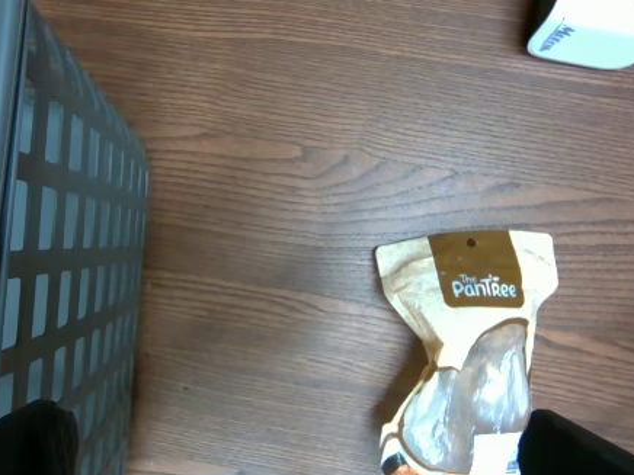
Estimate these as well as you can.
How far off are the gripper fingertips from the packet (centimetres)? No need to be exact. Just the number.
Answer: 31
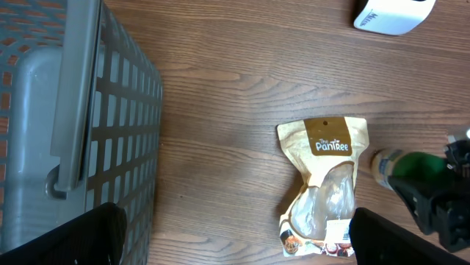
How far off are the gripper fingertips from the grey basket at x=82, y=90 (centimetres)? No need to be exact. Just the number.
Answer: 11
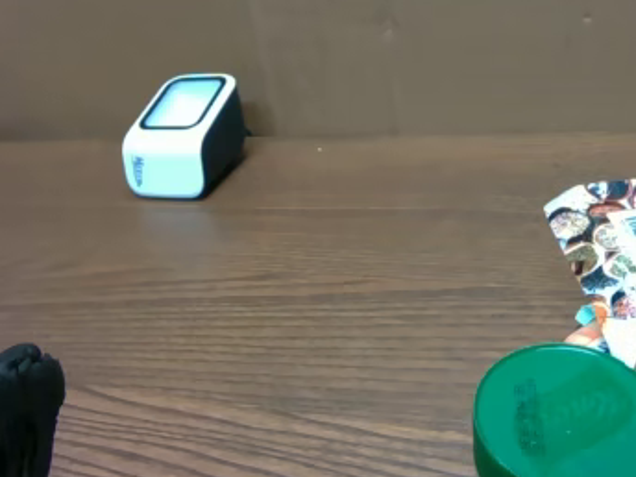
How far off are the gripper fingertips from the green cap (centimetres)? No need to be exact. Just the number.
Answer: 13
